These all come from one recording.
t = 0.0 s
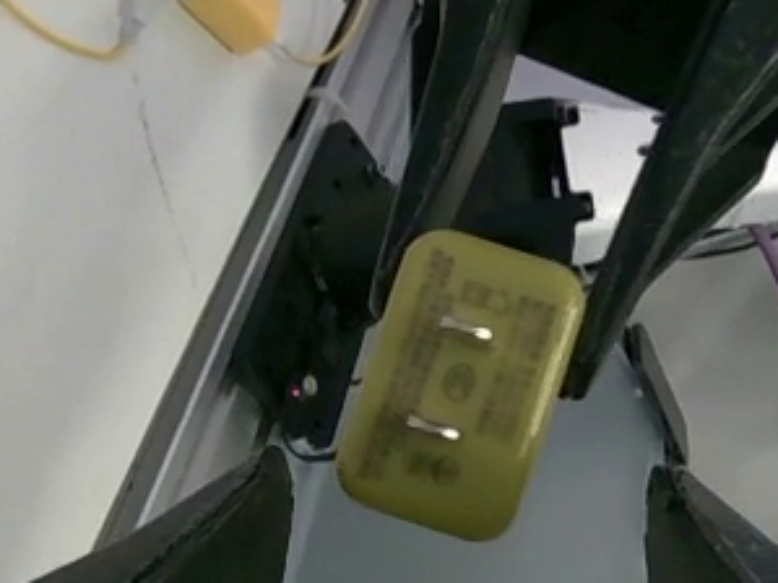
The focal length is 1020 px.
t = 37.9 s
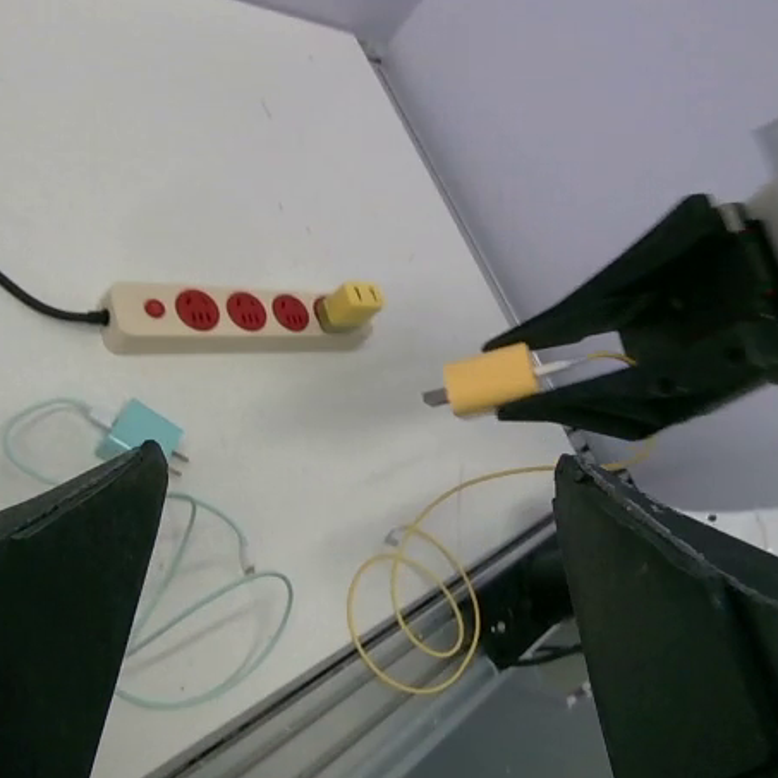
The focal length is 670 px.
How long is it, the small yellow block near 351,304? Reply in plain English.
I make the small yellow block near 351,304 about 6.1 cm.

